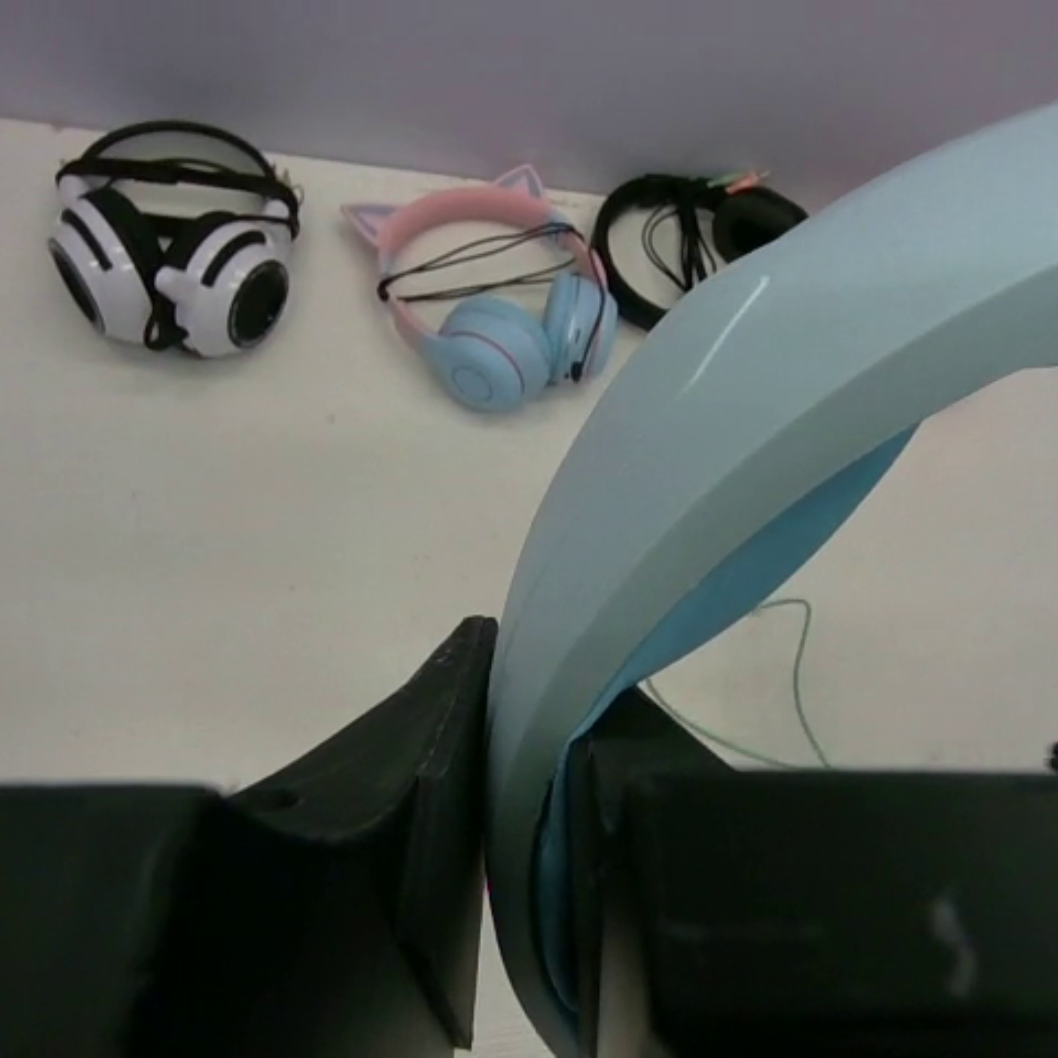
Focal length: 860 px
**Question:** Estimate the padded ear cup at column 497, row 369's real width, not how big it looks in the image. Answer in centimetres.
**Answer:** approximately 8.3 centimetres

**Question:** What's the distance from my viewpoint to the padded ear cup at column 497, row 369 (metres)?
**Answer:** approximately 0.608 metres

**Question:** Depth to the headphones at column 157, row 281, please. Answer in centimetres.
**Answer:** approximately 53.0 centimetres

